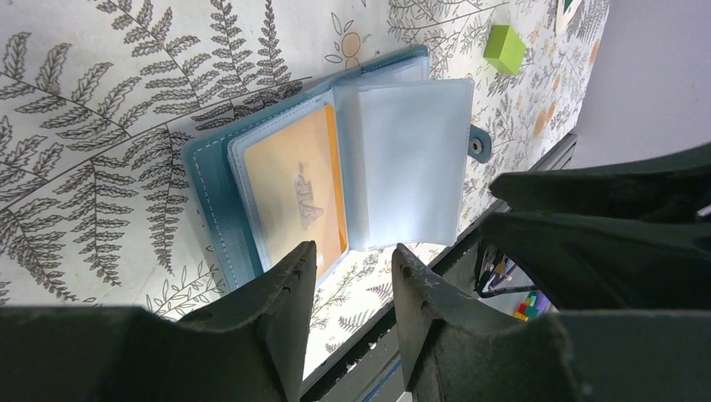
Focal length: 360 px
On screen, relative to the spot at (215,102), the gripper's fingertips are lower.
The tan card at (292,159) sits 0.15 m from the camera.
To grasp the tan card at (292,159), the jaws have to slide left.
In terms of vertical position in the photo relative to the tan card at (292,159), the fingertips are further down.
